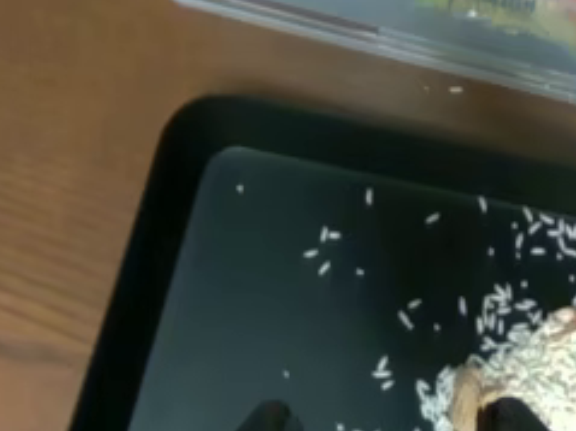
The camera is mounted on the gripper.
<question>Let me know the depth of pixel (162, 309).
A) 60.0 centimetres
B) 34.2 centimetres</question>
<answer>B</answer>
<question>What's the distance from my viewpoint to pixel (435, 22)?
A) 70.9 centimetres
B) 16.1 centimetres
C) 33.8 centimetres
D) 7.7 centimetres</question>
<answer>C</answer>
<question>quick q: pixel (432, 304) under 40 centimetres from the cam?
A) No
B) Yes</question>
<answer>B</answer>
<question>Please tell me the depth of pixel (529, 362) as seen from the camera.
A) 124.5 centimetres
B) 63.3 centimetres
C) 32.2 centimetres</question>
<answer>C</answer>
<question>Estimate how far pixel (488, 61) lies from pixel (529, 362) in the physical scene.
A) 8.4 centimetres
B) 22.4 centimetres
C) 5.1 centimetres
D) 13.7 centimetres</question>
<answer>D</answer>
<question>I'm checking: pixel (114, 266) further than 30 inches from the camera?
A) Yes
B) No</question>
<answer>B</answer>
